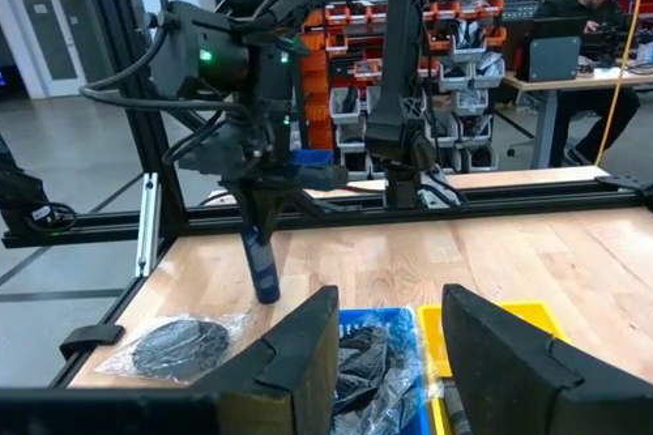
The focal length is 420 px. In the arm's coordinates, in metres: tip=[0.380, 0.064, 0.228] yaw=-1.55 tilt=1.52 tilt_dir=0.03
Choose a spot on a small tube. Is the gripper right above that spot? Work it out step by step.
Small tube: at (261, 267)
Going straight down, the gripper lands: below the picture
Gap right in the picture ~ -0.122 m
Gap up in the picture ~ 0.315 m
Picture right, in the arm's axes = (cos(yaw), sin(yaw)) = (cos(-1.55), sin(-1.55)) = (0.021, -1.000)
Picture up, in the arm's axes = (-sin(yaw), cos(yaw)) = (1.000, 0.021)
Move = gap right * picture right + gap up * picture up = -0.122 * (0.021, -1.000) + 0.315 * (1.000, 0.021) = (0.312, 0.129) m
Goal = tip + move = (0.380, 0.064) + (0.312, 0.129) = (0.692, 0.193) m
Length of the move = sqrt(0.312**2 + 0.129**2) = 0.338 m
Lined up (within 0.02 m)? 0.338 >= 0.02, so no
